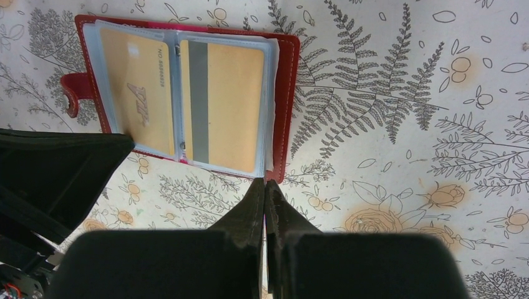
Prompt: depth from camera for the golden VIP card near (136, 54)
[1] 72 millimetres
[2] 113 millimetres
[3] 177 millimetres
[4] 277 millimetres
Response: 3

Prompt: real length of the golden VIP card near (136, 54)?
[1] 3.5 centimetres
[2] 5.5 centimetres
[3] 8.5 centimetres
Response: 3

